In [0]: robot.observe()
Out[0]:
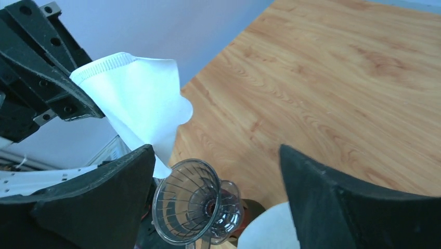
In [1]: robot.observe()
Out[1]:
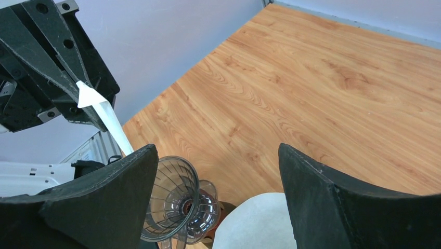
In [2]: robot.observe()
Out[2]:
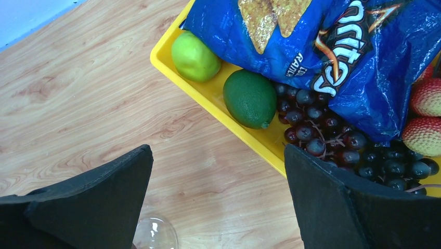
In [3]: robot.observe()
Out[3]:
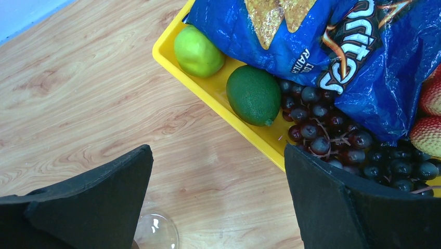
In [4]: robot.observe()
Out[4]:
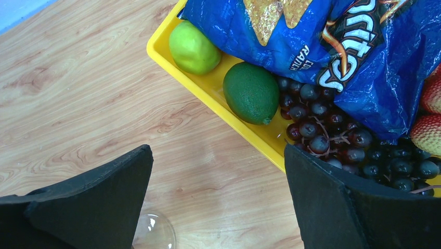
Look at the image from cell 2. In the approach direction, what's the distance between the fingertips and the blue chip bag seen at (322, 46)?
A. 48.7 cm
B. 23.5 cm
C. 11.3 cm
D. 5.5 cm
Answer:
C. 11.3 cm
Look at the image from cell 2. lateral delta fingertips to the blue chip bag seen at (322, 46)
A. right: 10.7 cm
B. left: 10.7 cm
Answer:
A. right: 10.7 cm
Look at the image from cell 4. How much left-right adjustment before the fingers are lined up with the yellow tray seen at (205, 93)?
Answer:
left: 1.0 cm
